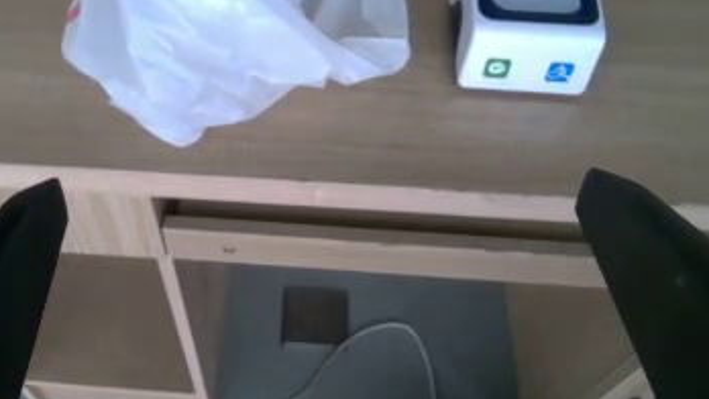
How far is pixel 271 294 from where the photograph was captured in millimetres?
1191

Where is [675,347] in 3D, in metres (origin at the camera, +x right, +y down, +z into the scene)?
(0.046, 0.022, 0.106)

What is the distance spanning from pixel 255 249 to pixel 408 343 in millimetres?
656

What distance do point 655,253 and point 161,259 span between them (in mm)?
561

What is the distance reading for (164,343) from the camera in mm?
990

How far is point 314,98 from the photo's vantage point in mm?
513

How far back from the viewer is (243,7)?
14.37 inches

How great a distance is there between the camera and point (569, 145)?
0.51m

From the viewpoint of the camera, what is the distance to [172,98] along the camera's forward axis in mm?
391

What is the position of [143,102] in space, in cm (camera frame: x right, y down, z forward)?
(-12.7, -5.8, 39.3)

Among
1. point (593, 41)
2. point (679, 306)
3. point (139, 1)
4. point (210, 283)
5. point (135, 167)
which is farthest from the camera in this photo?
point (210, 283)

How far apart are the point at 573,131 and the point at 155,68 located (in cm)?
30.8

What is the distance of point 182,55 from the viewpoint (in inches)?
14.59

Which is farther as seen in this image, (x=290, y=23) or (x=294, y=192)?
(x=294, y=192)

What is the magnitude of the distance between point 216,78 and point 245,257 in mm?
225

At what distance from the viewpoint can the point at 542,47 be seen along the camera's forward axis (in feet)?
1.66

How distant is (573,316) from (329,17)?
621 mm

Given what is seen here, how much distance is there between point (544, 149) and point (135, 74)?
0.29 meters

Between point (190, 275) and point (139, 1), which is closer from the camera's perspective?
point (139, 1)

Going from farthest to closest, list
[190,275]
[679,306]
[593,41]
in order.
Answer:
1. [190,275]
2. [593,41]
3. [679,306]

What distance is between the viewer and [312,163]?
47.4 centimetres

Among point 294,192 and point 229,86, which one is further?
point 294,192

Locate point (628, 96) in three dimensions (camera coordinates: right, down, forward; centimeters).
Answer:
(20.3, -7.7, 55.0)
